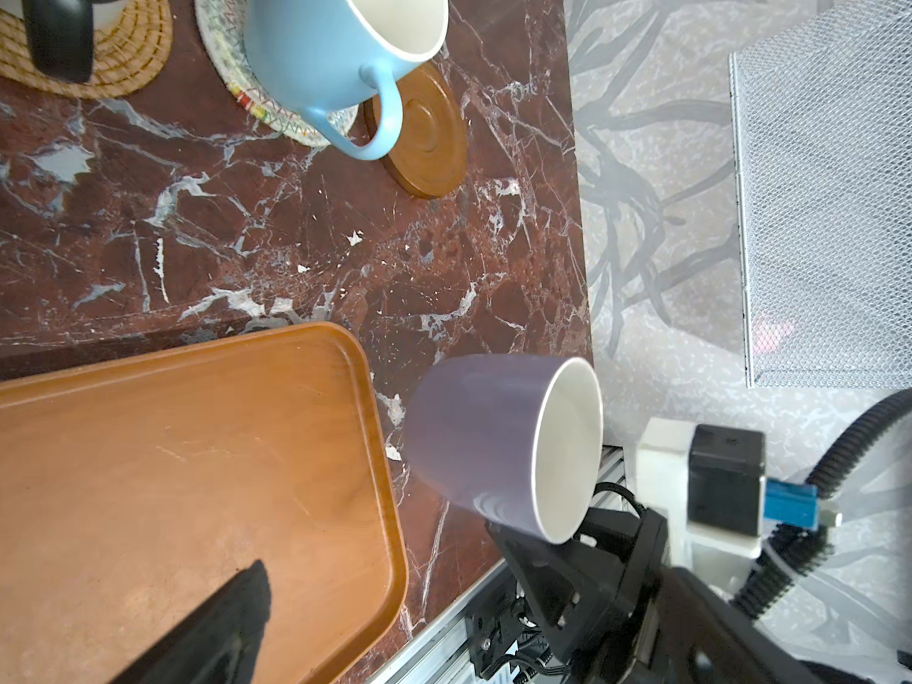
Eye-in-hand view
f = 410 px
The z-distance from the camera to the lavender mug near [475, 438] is 19.6cm.
